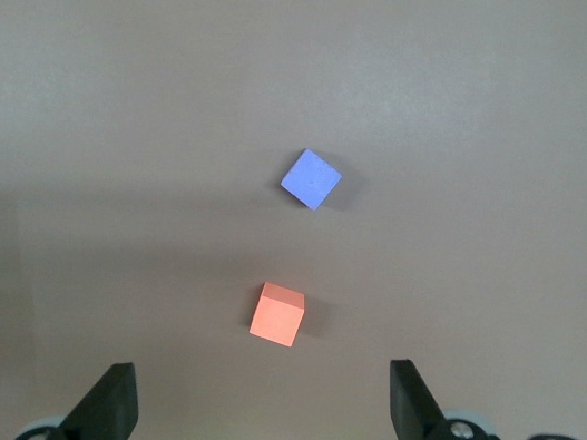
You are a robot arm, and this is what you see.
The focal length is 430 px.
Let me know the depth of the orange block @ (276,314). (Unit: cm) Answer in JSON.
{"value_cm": 60}

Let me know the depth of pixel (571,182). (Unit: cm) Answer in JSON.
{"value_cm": 61}

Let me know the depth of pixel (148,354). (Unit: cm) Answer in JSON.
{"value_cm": 68}

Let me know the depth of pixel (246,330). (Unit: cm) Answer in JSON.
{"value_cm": 67}

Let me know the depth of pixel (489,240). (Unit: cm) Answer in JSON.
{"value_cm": 63}

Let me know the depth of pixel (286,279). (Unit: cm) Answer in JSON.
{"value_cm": 65}

